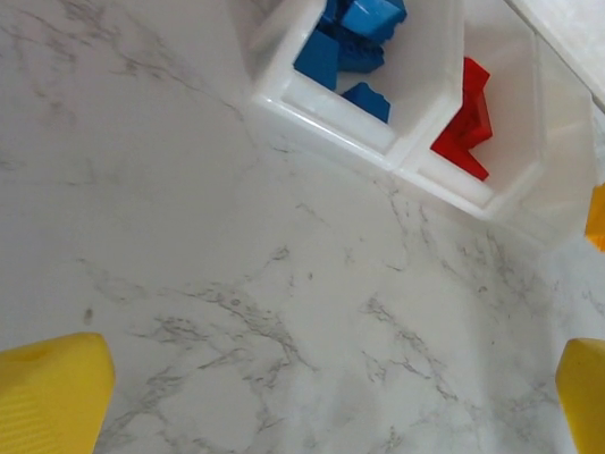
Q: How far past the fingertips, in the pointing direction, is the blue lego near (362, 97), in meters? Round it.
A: ~0.25 meters
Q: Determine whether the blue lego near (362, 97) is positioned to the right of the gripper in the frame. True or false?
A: true
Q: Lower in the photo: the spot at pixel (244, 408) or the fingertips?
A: the spot at pixel (244, 408)
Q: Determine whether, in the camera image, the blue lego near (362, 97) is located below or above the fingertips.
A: above
